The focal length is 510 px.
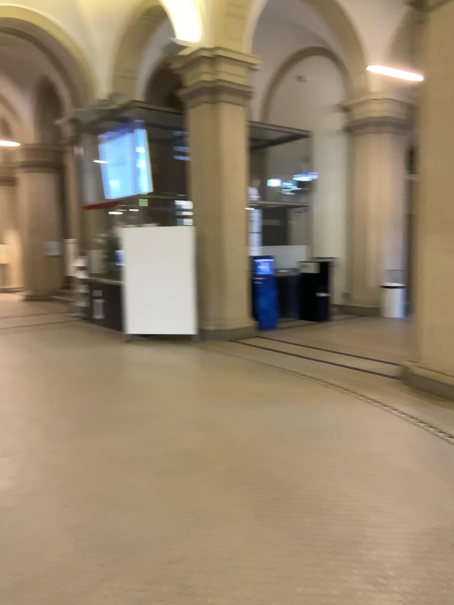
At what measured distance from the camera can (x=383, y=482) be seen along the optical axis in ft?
11.0

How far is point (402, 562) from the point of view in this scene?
2.51 metres

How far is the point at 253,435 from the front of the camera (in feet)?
13.8

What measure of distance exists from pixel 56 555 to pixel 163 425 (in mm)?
1850

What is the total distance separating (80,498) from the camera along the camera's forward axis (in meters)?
3.21

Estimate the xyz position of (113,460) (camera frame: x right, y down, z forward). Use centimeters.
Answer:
(-83, 122, 376)

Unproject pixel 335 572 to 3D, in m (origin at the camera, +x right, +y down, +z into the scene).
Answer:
(0.53, 1.34, 2.45)

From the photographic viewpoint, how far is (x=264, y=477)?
3.45 meters

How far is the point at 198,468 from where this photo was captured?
361 cm

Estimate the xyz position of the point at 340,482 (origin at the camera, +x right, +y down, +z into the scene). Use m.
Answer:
(0.76, 1.23, 3.35)

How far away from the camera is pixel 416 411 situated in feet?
15.3

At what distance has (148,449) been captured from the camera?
3.95 metres

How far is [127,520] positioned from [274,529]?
848 millimetres

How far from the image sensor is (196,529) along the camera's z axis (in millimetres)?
2832
